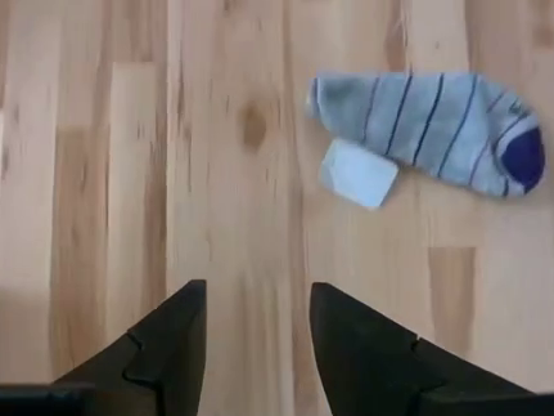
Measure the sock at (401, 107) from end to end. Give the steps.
Real span ≈ 15.9 cm
Opposite edges: (315, 79), (543, 155)
Apparent span = √((543 − 315)² + (155 − 79)²) = 240 px
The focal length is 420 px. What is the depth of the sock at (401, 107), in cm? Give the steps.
Distance = focal length × real span / apparent span = 420 × 15.9 / 240 = 27.8 cm
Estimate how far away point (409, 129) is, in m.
0.288
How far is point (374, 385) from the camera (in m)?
0.071
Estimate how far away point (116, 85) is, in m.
0.327
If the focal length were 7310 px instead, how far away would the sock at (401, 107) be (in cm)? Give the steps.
Distance = focal length × real span / apparent span = 7310 × 15.9 / 240 = 484.3 cm
